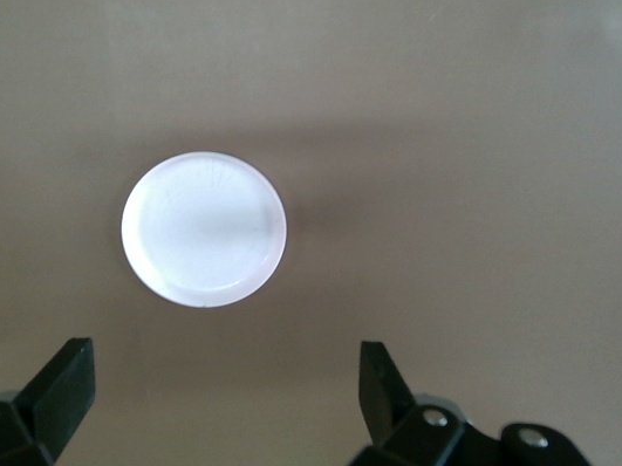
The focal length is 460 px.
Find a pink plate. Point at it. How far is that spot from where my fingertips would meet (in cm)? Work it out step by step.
Where the fingertips would meet: pixel (231, 352), depth: about 16.4 cm
Pink plate: pixel (203, 228), depth: about 52.6 cm
Forward = object depth - fingertip depth = 52.6 - 16.4 = 36.2 cm
Right of the fingertips: about -5.7 cm
Down from the fingertips: about -1.2 cm
Straight-line distance = sqrt(forward^2 + right^2 + down^2) = sqrt(36.2^2 + (-5.7)^2 + (-1.2)^2) = 36.7 cm
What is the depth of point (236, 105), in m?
0.499
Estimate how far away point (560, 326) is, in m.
0.585
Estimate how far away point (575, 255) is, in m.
0.561
